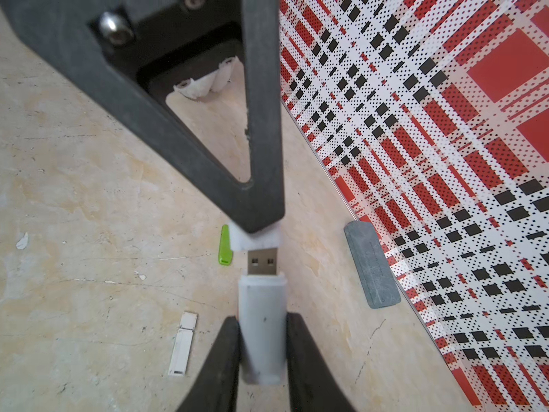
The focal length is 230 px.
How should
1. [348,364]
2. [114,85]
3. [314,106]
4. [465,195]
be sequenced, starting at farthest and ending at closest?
[314,106] → [465,195] → [348,364] → [114,85]

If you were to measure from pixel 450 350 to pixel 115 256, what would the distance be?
2.239ft

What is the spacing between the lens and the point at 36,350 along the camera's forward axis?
0.20 meters

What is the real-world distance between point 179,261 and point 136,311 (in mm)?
71

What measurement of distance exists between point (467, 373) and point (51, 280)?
0.75 metres

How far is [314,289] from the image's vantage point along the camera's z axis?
1.328ft

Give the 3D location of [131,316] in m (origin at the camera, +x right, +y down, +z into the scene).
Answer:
(-0.158, 0.114, 0.246)

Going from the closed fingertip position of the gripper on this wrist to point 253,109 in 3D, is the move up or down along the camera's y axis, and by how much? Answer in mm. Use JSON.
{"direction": "up", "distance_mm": 76}

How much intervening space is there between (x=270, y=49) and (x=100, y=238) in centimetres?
29.6

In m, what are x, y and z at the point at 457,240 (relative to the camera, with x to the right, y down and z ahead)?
(0.370, 0.065, 0.492)

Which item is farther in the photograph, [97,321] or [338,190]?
[338,190]

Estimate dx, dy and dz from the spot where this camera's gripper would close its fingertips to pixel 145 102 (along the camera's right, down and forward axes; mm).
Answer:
(-30, -75, -36)

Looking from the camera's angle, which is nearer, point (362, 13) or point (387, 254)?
point (362, 13)

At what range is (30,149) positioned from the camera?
26.0cm

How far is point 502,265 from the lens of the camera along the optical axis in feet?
1.49

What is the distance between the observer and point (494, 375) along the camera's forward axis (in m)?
0.50

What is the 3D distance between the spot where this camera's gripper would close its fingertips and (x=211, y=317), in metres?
0.23

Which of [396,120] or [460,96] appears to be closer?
[460,96]

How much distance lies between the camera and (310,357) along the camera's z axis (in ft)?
0.23

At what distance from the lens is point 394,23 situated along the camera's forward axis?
464 millimetres

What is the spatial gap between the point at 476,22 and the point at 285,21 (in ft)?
1.37

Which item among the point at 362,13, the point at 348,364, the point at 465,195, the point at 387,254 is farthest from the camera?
the point at 387,254

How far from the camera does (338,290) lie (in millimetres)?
434

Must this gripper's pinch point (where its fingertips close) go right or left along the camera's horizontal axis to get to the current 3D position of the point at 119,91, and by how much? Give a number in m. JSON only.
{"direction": "left", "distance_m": 0.035}

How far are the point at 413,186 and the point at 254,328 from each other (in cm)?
53.6

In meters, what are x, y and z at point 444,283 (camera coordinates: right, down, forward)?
(0.368, 0.156, 0.528)

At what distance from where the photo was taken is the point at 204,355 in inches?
10.59
